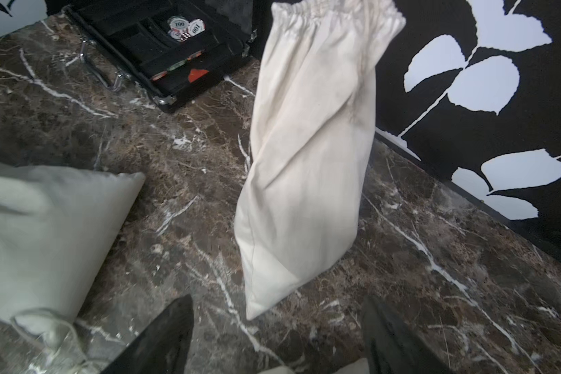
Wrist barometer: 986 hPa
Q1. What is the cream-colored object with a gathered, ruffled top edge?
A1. It is a cloth drawstring-style bag.

Q2. In gripper terms, how much left/right and up/down until the tool tip points at the tall bag @ <304, 142>? Report lengths in cm.
A2. right 2.2; up 3.1

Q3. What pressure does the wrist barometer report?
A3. The wrist barometer reports 986 hPa.

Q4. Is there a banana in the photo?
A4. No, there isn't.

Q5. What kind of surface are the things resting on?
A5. A dark brown marble-look surface with white veins.

